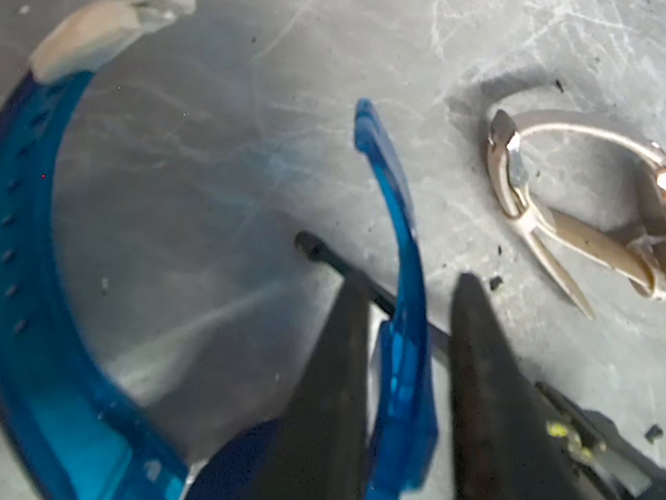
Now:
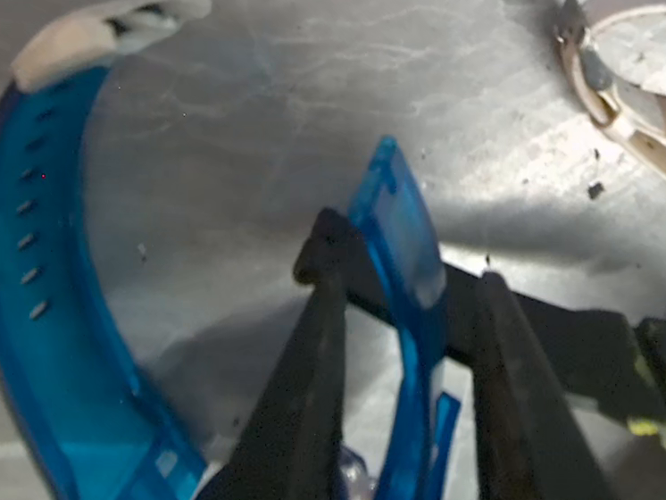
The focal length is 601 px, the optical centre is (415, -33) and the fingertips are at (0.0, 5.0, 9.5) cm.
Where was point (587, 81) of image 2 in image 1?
[508, 178]
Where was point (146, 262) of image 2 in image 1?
[106, 297]
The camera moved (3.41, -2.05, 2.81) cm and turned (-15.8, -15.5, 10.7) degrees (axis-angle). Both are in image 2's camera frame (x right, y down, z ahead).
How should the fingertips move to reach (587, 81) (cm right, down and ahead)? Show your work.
In image 1: (508, 178)
Lens distortion: small
Corrected for the turn = (508, 178) rotated by (15.8, 15.5, -10.7) degrees = (701, -22)
Shift in x = 701 − 587 = 114 px
Pixels from centre = 701 − 415 = 286 px
Depth = (focal length × move right − pixels from centre × move ahead) ÷ shift = (601 × 3.41 − 286 × 2.81) ÷ 114 = (2049.41 − 803.66) ÷ 114 = 1245.75 ÷ 114 = 10.9 cm
Right of the camera = (x − centre x) × depth ÷ focal length = (587 − 415) × 10.9 ÷ 601 = 3.1 cm
Down from the camera = (y − centre y) × depth ÷ focal length = (81 − (-33)) × 10.9 ÷ 601 = 2.1 cm
From the fingertips = (right, down, depth) − fingertips = (3.1, 2.1, 10.9) − (0.0, 5.0, 9.5) = (3.1, -2.9, 1.4) cm
If I closed now, would that point be between the fingertips? no
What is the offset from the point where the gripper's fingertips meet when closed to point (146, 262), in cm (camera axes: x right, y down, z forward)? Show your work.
In image 1: (106, 297)
Lens distortion: small
Corrected for the turn = (106, 297) rotated by (15.8, 15.5, -10.7) degrees = (350, 117)
Shift in x = 350 − 146 = 204 px
Pixels from centre = 350 − 415 = -65 px
Depth = (focal length × move right − pixels from centre × move ahead) ÷ shift = (601 × 3.41 − (-65) × 2.81) ÷ 204 = (2049.41 − (-182.65)) ÷ 204 = 2232.06 ÷ 204 = 10.9 cm
Right of the camera ≈ -4.9 cm
Down from the camera ≈ 5.0 cm
From the fingertips = (right, down, depth) − fingertips = (-4.9, 5.0, 10.9) − (0.0, 5.0, 9.5) = (-4.9, 0.0, 1.4) cm
If I closed now, would that point be between the fingertips? maybe
